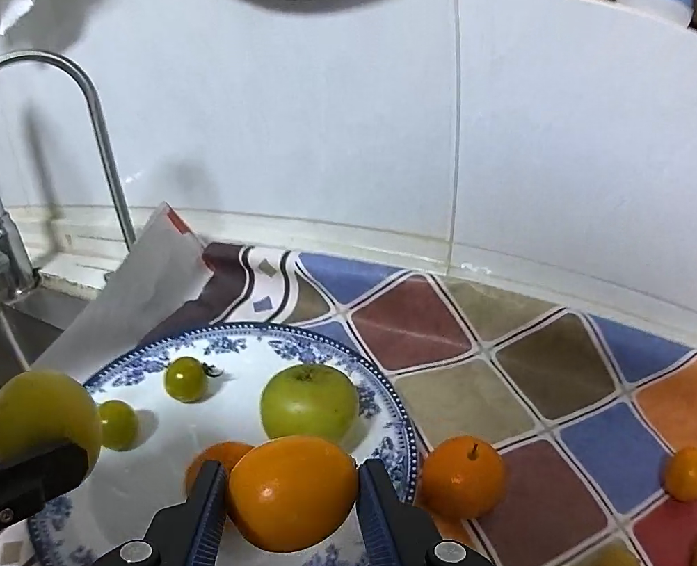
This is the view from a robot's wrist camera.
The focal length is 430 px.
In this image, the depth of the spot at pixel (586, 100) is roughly 8.6 in.
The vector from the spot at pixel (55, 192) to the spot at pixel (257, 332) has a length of 15.8 in.
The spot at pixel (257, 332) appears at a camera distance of 11.6 in.
